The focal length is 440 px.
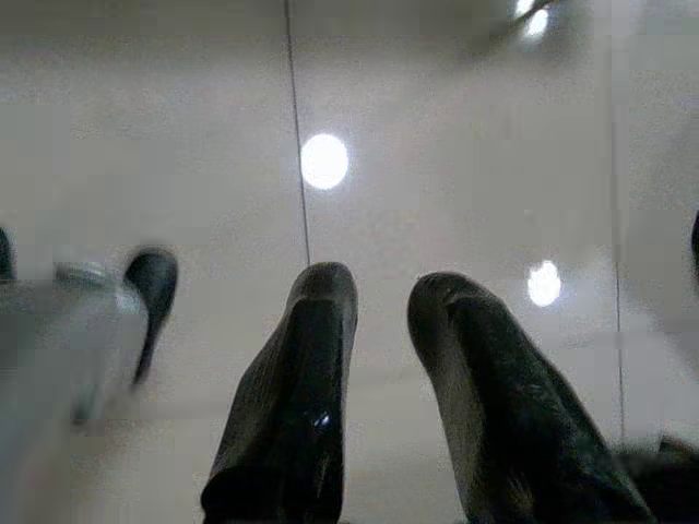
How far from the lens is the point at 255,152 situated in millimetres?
617

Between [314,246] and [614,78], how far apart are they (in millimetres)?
610

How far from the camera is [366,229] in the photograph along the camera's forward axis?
652 mm

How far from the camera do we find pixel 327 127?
0.641 m

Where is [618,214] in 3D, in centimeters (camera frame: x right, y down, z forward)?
(46.7, -7.4, 76.6)

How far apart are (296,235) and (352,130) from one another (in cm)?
17.5

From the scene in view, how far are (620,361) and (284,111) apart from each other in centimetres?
71.4

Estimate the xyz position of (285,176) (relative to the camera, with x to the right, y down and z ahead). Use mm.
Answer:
(-91, -114, 626)

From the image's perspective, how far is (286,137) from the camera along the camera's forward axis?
626 mm

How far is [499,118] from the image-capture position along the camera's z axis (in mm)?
718

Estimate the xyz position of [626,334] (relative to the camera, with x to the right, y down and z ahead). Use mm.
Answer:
(492, 138, 784)

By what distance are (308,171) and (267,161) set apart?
2.37 inches

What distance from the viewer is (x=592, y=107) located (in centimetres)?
75.5

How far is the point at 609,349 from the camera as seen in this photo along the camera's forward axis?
0.774 m

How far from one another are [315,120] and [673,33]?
70.1 centimetres

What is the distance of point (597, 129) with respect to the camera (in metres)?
0.756

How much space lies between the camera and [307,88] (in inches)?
24.98
